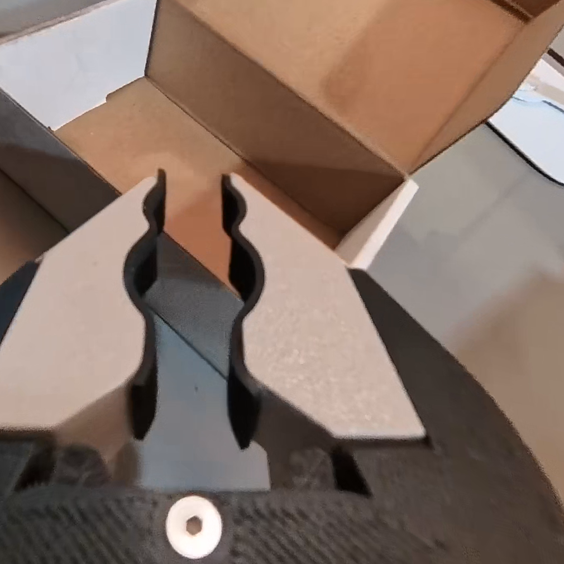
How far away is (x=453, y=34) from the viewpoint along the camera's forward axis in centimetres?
21.9

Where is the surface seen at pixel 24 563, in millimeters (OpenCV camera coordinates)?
(-28, 29, 47)

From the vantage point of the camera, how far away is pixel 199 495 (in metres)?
0.056

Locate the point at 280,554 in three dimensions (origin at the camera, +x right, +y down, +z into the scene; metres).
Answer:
(-0.001, 0.028, 0.053)

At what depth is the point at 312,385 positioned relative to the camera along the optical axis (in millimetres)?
75

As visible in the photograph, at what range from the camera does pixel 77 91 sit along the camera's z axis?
0.187 m

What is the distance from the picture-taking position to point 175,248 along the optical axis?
0.469 ft

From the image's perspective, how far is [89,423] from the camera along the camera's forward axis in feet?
0.214

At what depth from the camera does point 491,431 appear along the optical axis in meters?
0.075

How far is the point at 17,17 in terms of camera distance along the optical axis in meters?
0.211

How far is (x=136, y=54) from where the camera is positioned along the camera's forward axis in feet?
0.681
